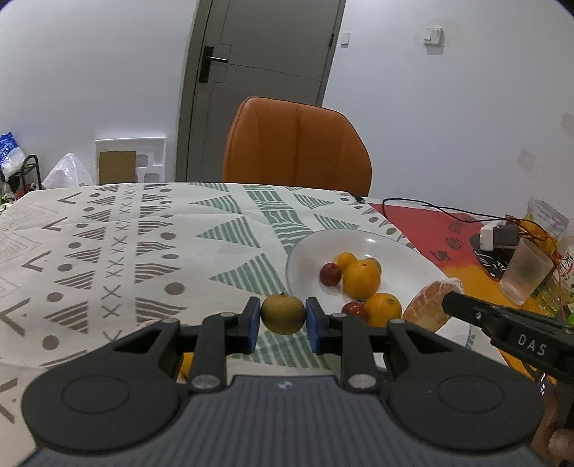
To spot the patterned cloth located at 126,251 near the end of an edge-to-edge sweep of the photo, should the sweep begin at the left or right edge?
Right
Cropping away the half of the image with the white charger, which half would be kept, left or right?
Left
Asked to hand over the right-hand one of the two as seen in the picture, which would you give, the round brownish-green kiwi or the white charger?
The white charger
If you faced the camera, which of your ears, right or left, would be nearer to the patterned cloth located at 126,251?
Right
If the rule is 'grab the white charger unless it is closer to the camera than the round brownish-green kiwi', should the white charger be grabbed?
Yes
